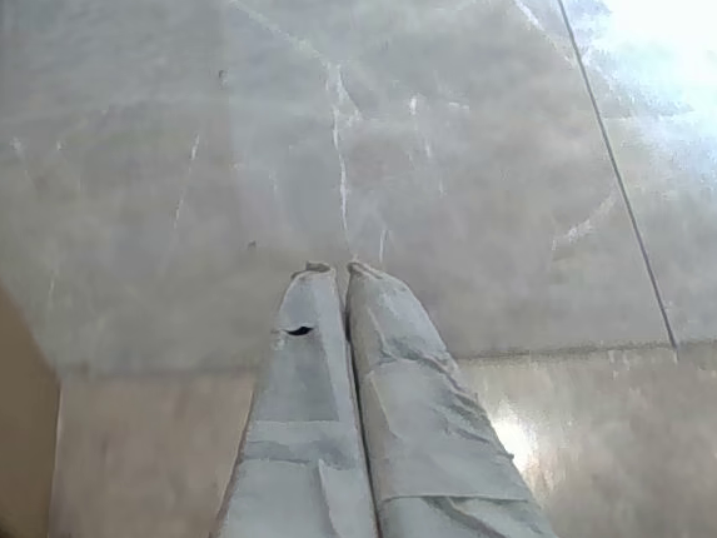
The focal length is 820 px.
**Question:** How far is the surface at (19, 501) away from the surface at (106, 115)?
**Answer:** Roughly 52.5 centimeters

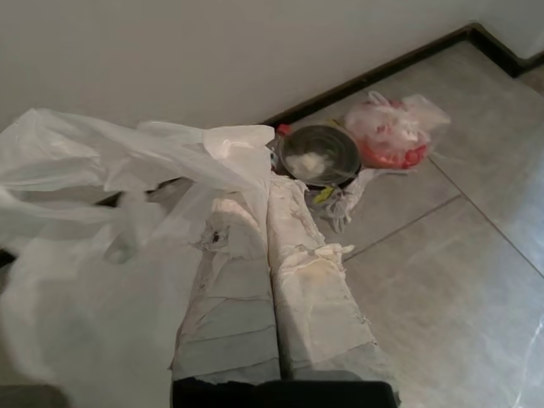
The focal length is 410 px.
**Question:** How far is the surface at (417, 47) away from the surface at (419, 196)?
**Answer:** Roughly 46.0 centimeters

